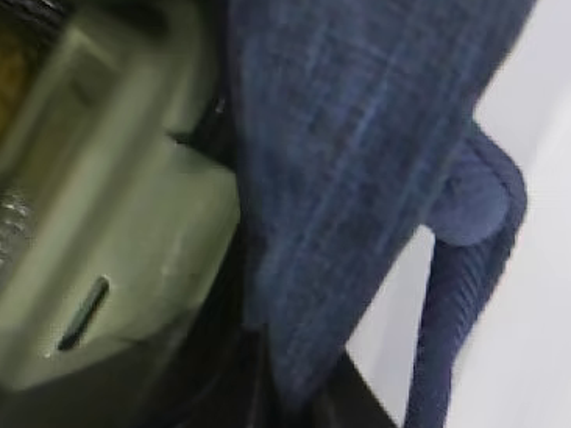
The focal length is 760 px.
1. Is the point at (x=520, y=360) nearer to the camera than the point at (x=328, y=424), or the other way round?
the point at (x=328, y=424)
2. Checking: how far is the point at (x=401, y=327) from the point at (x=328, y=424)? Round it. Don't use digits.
six inches
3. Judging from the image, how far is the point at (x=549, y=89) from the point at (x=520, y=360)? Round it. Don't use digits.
three inches
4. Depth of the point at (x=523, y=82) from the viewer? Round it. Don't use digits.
nine inches
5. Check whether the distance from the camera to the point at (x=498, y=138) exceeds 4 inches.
yes
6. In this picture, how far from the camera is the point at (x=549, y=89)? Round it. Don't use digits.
nine inches
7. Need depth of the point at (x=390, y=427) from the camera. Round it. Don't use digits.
three inches
